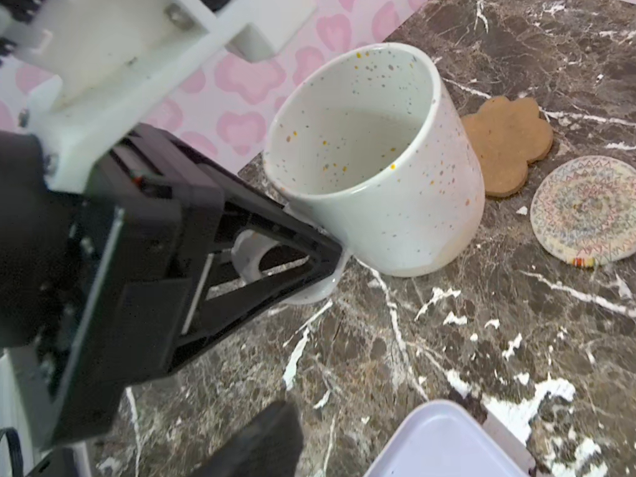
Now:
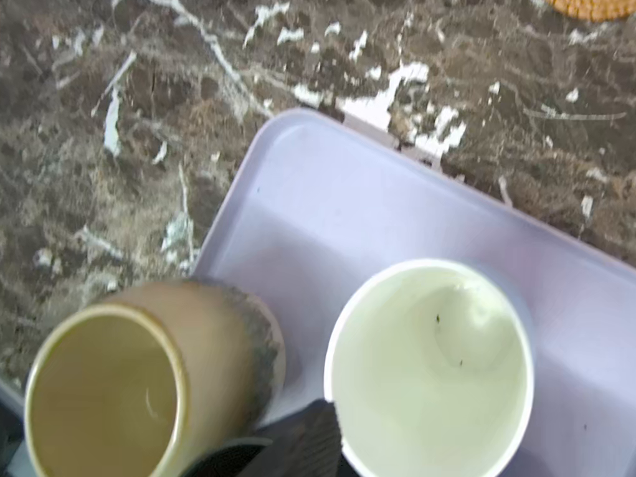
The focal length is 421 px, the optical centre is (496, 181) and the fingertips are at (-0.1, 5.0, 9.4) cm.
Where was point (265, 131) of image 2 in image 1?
[416, 413]
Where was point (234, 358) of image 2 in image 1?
out of view
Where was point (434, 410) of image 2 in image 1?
out of view
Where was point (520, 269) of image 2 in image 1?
out of view
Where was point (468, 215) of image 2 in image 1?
out of view
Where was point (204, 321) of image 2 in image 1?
out of view
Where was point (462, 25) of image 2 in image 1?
[613, 352]
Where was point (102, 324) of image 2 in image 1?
out of view
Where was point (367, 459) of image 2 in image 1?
out of view
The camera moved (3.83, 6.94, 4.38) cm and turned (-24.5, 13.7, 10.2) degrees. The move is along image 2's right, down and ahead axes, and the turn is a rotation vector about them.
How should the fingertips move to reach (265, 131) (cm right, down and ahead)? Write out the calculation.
Same point in image 1: (416, 413)
Lens distortion: small, but non-square pixels can throw off triangulation
Depth ≈ 28.8 cm
Right of the camera ≈ -15.8 cm
Down from the camera ≈ -3.2 cm
Offset = (right, down, depth) − fingertips = (-15.8, -3.2, 28.8) − (-0.1, 5.0, 9.4) = (-15.7, -8.2, 19.4) cm
Would closing now pinch that exact spot? no
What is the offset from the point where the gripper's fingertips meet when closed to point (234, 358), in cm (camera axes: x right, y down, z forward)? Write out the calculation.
Same point in image 1: out of view, so can't triangulate
Depth ≈ 21.4 cm
Right of the camera ≈ -13.4 cm
Down from the camera ≈ 8.4 cm
Offset = (right, down, depth) − fingertips = (-13.4, 8.4, 21.4) − (-0.1, 5.0, 9.4) = (-13.3, 3.4, 12.0) cm
Would closing now pinch that exact spot? no
